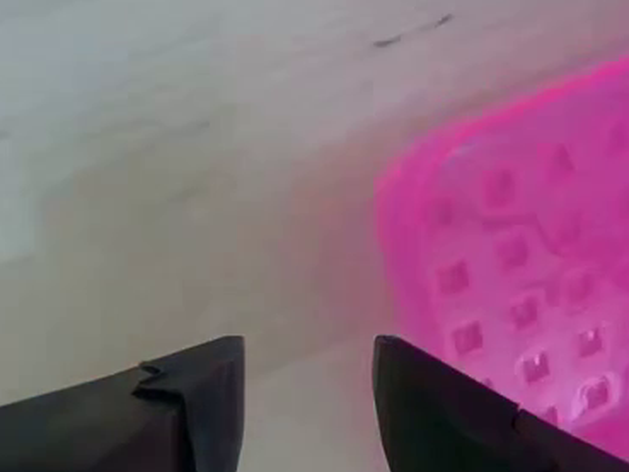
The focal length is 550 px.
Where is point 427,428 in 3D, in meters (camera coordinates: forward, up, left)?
(0.081, -0.028, -0.016)

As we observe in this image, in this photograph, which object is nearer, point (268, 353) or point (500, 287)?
point (268, 353)

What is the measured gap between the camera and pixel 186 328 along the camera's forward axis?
0.413ft

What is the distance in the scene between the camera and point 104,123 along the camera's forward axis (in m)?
0.115

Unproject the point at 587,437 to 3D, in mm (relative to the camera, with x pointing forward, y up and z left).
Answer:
(172, -60, -80)

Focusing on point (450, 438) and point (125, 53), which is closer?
point (450, 438)

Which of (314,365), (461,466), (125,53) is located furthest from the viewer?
(314,365)

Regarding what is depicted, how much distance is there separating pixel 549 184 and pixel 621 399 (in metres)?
0.071

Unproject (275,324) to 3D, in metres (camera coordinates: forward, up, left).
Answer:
(0.134, -0.022, 0.010)

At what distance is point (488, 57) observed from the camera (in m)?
0.145

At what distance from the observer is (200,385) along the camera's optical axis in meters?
0.079

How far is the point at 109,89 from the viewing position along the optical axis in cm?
11.4

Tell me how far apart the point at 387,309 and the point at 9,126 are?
98 millimetres

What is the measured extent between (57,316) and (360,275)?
0.073 m

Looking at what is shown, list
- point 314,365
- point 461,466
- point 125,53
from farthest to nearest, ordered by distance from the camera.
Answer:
point 314,365 → point 125,53 → point 461,466

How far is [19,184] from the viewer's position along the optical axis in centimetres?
11.0

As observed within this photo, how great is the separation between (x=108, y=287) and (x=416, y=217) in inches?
3.04

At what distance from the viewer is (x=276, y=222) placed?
13.1cm

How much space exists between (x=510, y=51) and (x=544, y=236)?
4.9 cm

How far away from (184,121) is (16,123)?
0.035m

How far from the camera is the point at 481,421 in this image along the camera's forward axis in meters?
0.073

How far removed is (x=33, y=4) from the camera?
4.23 inches

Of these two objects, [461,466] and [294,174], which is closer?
[461,466]
